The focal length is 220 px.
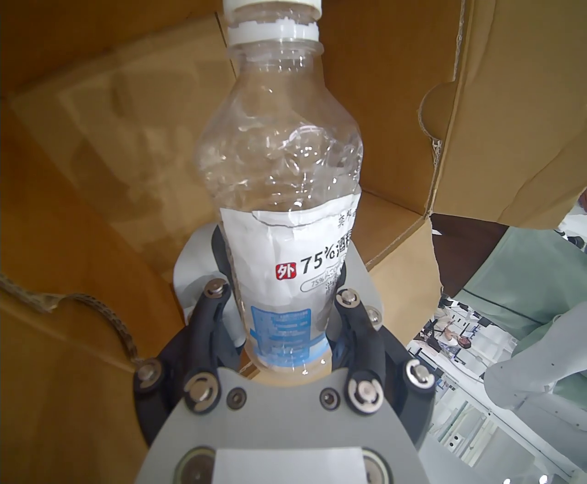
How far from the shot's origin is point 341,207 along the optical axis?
0.075 meters

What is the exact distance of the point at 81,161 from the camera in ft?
0.566

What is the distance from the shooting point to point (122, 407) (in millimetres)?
107

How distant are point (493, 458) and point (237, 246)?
6.398 metres

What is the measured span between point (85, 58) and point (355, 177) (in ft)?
0.714

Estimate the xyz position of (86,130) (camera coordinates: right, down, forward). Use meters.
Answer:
(-0.161, -0.093, 0.166)

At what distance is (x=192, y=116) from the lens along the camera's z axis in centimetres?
20.5

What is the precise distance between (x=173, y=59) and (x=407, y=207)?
0.890ft

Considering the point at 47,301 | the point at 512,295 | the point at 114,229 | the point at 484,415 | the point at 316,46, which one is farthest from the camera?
the point at 484,415

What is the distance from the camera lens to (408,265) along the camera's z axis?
25.3 cm

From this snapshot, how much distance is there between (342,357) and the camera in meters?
0.081

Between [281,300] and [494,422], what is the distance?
6.325 meters

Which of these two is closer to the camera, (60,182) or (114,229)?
(60,182)

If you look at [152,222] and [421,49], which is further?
[152,222]

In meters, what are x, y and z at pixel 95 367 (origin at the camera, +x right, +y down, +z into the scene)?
(-0.097, 0.063, 0.105)

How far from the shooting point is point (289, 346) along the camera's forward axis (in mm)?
108

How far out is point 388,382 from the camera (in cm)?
7.1

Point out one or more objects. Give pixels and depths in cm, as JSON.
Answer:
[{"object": "bottle", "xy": [279, 184], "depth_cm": 6.6}]
